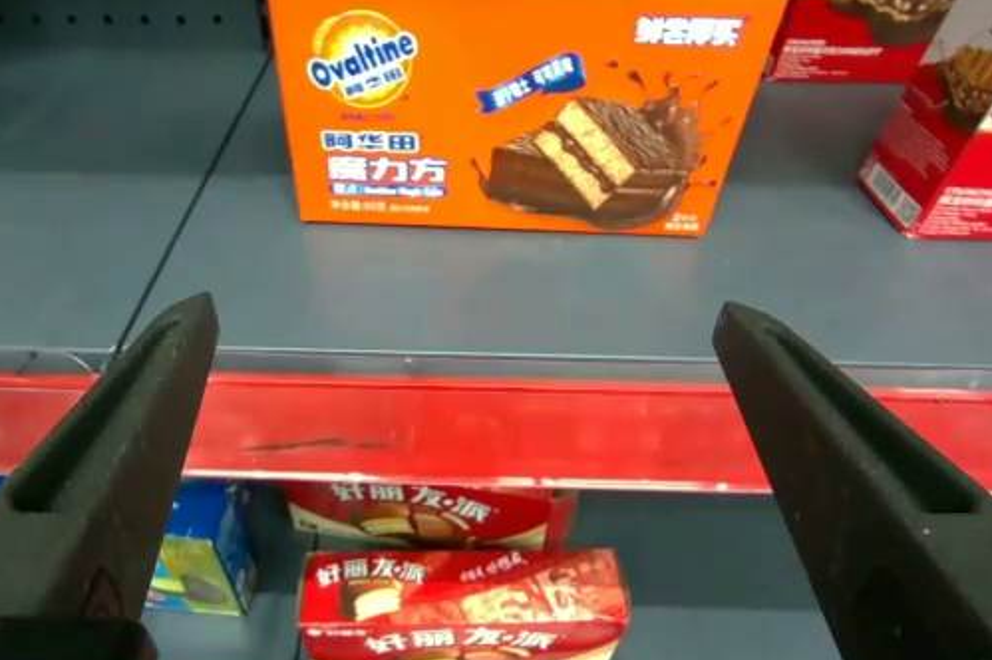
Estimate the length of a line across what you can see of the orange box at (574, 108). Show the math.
Real span ≈ 17.6 cm
Endpoints: (287, 108), (748, 108)
Span in pixels = 748 − 287 = 461 px
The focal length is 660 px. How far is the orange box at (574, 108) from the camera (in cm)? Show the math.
Distance = focal length × real span / span in pixels = 660 × 17.6 / 461 = 25.2 cm
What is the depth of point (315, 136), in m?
0.27
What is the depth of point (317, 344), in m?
0.24
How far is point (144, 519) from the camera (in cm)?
9.0
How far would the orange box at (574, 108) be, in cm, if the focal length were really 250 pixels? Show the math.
Distance = focal length × real span / span in pixels = 250 × 17.6 / 461 = 9.5 cm
